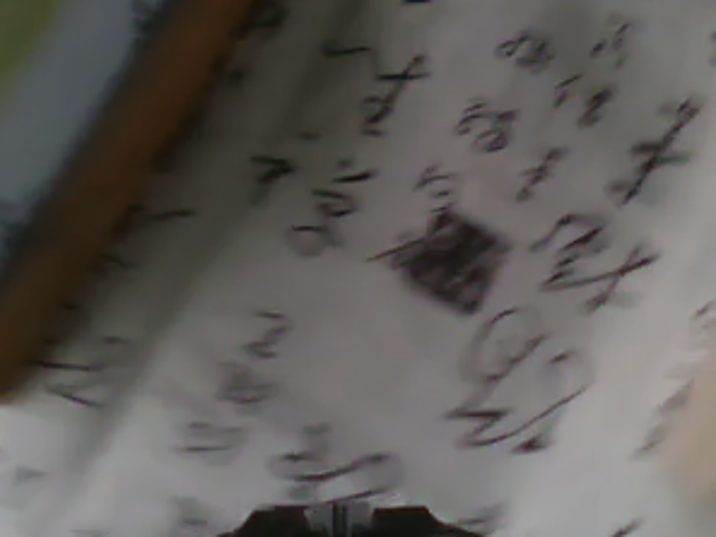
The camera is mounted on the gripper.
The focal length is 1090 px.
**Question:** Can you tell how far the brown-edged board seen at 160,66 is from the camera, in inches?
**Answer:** 14.5 inches.

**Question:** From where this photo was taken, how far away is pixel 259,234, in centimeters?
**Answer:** 39.2 centimeters.

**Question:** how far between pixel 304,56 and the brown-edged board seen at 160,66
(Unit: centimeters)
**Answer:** 5.4 centimeters.

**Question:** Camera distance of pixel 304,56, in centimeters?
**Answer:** 39.3 centimeters.

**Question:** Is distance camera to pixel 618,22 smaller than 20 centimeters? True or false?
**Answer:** False.

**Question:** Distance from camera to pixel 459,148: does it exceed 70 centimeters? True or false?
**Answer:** False.

